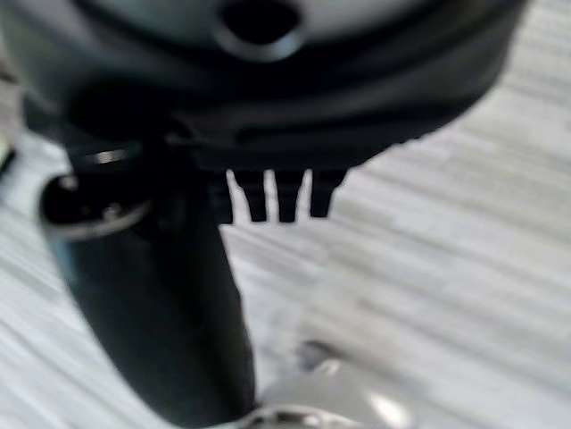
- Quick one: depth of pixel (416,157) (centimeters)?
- around 61.9cm
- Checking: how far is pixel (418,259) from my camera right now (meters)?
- around 0.561m
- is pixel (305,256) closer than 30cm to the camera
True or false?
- false
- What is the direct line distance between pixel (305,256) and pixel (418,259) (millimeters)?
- around 238mm
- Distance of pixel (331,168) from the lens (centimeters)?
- around 7.6cm
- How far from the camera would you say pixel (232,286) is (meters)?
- around 0.081m
